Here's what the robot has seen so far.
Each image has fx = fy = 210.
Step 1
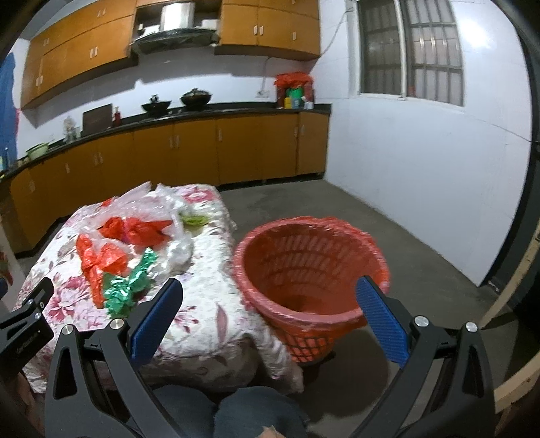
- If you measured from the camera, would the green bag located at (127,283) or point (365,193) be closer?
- The green bag located at (127,283).
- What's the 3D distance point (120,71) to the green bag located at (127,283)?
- 2.50 m.
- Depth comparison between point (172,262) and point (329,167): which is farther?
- Point (329,167).
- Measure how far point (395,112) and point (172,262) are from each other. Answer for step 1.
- 1.68 m.
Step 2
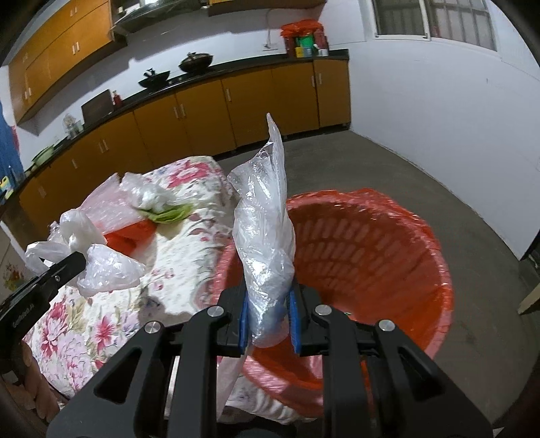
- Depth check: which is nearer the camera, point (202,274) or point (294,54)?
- Point (202,274).
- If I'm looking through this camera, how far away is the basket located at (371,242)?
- 0.31 m.
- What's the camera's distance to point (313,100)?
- 1.63 m.
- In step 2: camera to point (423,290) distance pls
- 0.20 m.
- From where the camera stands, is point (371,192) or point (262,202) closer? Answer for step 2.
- Point (262,202).
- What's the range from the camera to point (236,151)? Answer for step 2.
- 1.79 m.
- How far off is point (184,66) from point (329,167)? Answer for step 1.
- 1.99 m.
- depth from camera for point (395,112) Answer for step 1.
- 1.21 m.
